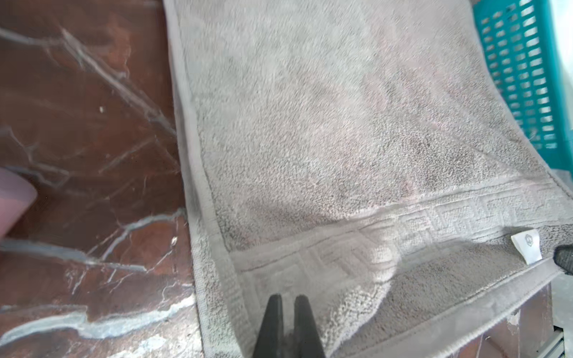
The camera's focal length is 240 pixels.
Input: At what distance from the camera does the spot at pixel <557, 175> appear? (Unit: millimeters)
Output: 262 mm.
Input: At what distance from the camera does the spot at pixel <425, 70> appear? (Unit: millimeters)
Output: 244 mm.
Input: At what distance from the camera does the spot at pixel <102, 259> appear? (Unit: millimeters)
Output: 142 mm.
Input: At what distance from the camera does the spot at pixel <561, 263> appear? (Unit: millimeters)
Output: 207 mm.
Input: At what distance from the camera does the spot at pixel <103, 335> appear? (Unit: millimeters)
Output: 141 mm.
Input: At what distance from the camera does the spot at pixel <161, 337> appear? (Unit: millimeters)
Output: 155 mm.
